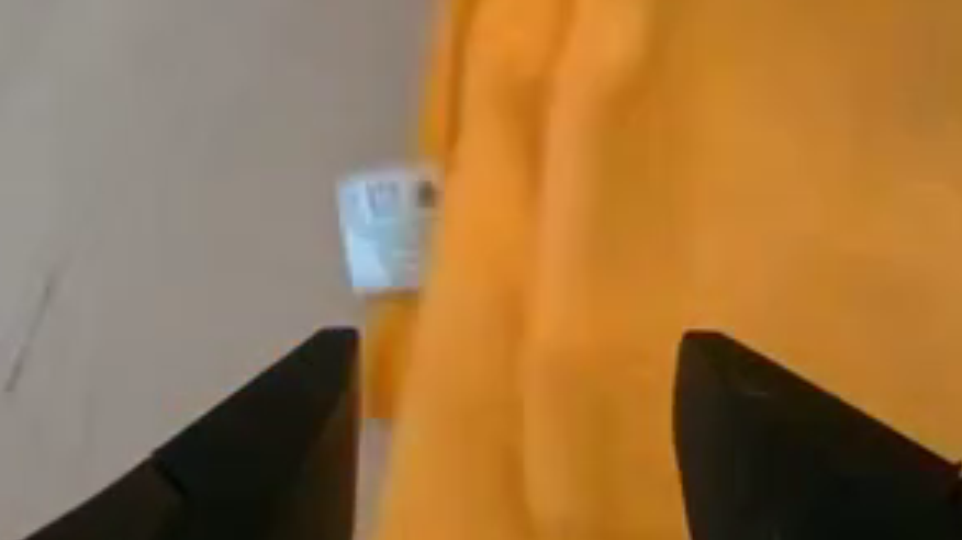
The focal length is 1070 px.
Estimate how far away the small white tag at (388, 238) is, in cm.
19.3
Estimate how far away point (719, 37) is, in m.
0.170
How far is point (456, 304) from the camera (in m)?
0.165
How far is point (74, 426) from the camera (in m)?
0.190
